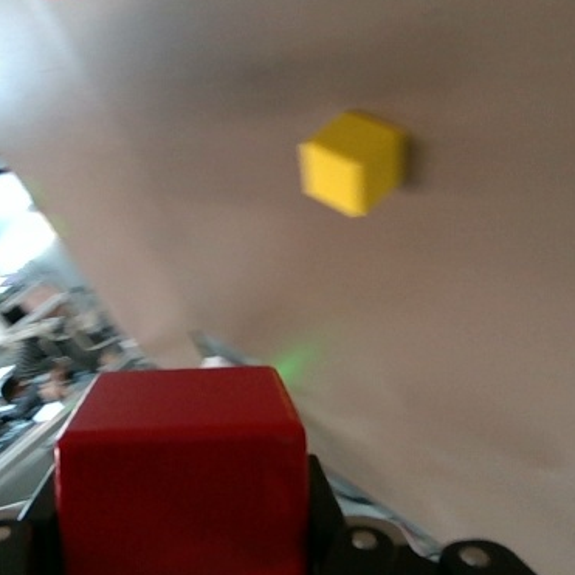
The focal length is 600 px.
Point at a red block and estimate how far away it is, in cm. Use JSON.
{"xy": [182, 464], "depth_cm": 12.3}
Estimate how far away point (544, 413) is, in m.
0.48
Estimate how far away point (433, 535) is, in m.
0.84
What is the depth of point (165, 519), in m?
0.12
